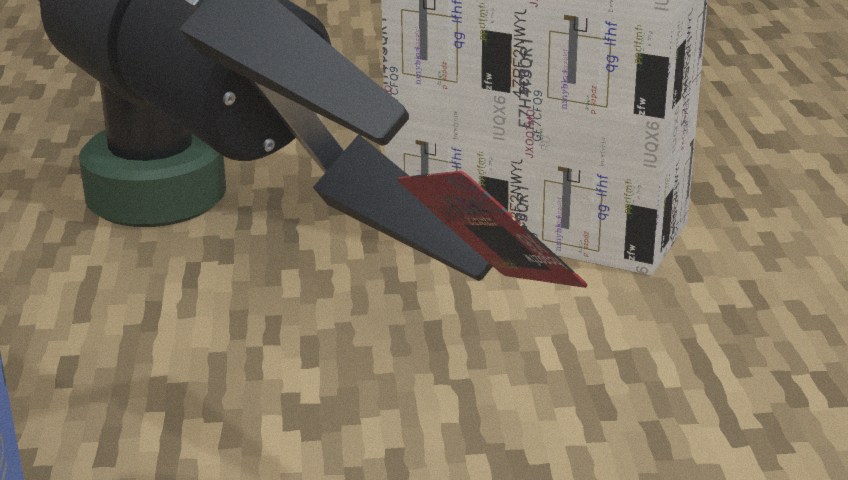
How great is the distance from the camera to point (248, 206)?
796 millimetres

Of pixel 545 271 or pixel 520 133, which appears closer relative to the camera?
pixel 545 271

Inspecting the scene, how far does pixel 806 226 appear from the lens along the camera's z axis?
767 millimetres

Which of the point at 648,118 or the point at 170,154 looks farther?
the point at 170,154

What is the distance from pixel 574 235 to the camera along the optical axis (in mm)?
729

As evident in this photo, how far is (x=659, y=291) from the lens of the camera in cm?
70.6

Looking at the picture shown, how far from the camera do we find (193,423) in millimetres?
608

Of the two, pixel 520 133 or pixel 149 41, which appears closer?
pixel 149 41

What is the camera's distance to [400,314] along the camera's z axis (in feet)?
2.26

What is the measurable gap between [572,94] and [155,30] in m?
0.25

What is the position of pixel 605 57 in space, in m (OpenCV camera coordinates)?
(0.089, -0.090, 0.676)

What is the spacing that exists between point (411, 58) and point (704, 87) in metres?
0.30

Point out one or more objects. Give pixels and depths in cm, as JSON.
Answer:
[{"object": "card", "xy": [489, 228], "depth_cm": 45.3}]

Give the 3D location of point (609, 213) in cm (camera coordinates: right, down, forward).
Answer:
(9.6, -1.4, 71.3)

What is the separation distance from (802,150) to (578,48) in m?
0.24

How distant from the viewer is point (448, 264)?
52.0 cm

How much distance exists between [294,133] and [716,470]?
224 mm

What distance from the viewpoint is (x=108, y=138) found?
77.8 centimetres
